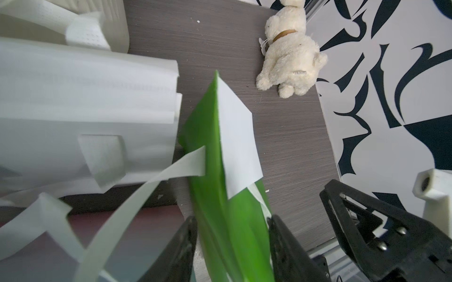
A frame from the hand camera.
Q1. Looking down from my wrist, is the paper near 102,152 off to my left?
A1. Yes.

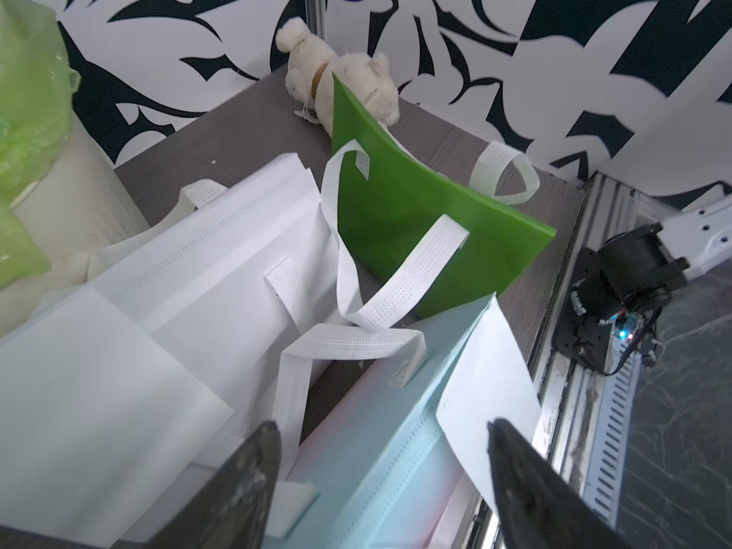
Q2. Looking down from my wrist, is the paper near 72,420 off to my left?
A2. Yes.

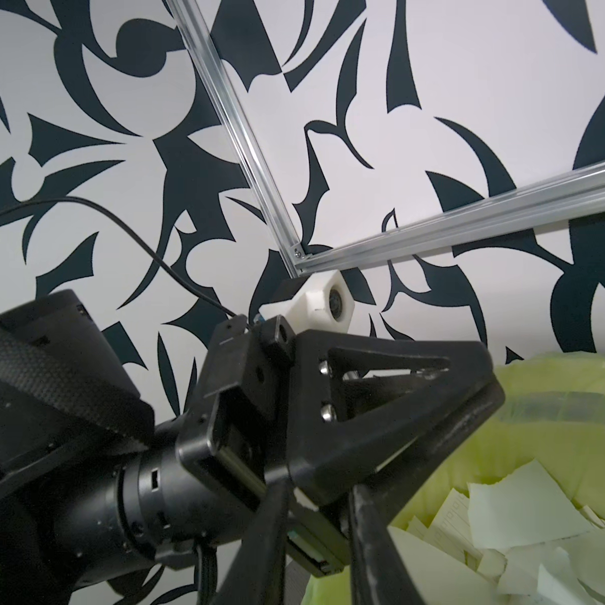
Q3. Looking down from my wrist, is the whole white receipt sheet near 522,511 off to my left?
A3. No.

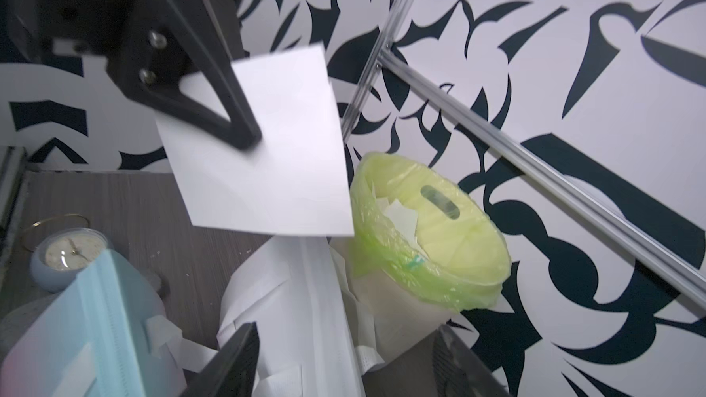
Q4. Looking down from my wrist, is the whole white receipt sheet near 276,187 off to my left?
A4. Yes.

